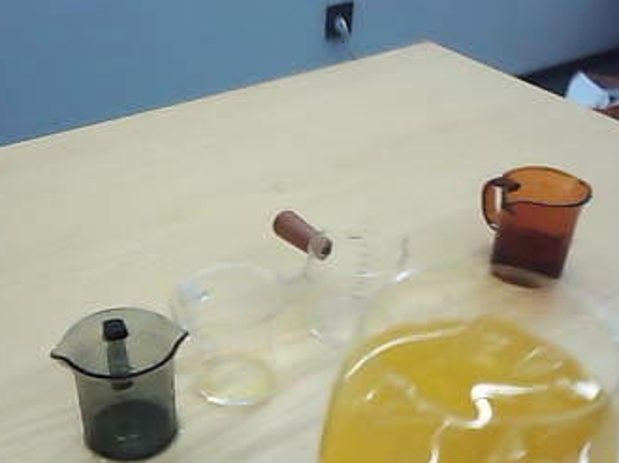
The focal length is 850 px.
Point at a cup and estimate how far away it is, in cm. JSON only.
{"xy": [533, 204], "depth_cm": 55.3}
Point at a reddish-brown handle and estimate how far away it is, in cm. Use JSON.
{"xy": [495, 189], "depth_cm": 60.8}
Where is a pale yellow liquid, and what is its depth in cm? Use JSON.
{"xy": [469, 439], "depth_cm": 20.6}
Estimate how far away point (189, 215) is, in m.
0.66
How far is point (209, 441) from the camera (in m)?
0.46
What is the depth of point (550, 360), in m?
0.23
